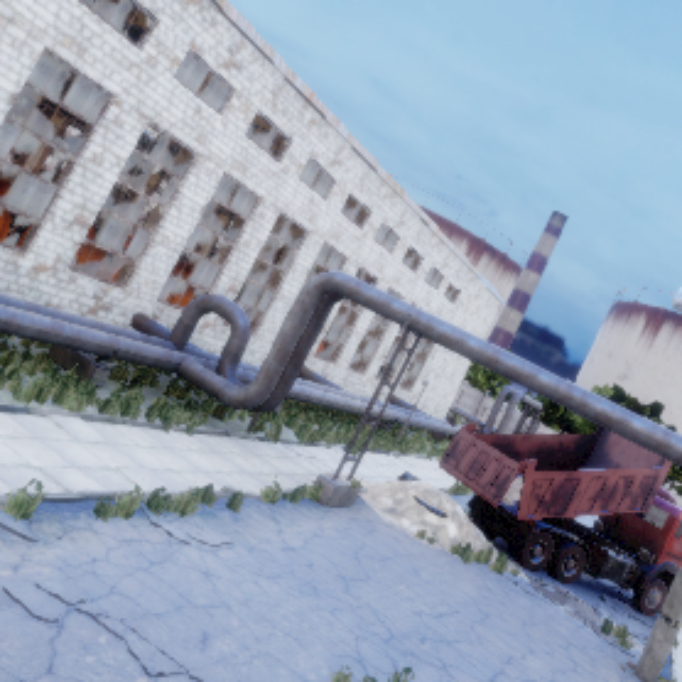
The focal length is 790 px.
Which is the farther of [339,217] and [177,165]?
[339,217]

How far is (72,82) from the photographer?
137 ft

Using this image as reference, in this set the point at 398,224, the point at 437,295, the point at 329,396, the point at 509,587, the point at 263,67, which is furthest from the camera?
the point at 437,295

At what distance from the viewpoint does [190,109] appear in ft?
79.6

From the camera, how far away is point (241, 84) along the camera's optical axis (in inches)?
1013

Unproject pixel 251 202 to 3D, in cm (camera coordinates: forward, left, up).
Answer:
(3071, 358, 571)

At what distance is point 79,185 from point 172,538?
12709 mm

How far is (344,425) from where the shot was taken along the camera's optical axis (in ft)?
108

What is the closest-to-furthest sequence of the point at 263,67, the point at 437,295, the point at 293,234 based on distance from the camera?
the point at 263,67 → the point at 293,234 → the point at 437,295

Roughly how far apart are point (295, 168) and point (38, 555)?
22686 millimetres

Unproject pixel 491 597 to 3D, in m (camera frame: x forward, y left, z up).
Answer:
(20.04, -3.61, -5.90)

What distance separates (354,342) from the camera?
4309cm

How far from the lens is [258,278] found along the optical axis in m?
61.6

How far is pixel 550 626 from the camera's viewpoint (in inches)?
797

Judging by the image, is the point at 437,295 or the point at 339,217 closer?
the point at 339,217

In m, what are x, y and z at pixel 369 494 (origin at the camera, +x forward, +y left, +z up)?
(23.90, -0.81, -4.21)

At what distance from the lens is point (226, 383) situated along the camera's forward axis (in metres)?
21.9

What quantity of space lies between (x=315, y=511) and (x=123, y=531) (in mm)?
7416

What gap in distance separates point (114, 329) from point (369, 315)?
76.5 feet

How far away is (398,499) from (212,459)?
22.2 feet

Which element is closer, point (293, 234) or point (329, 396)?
point (329, 396)

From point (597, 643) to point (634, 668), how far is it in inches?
39.4

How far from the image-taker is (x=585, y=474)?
25.1 m
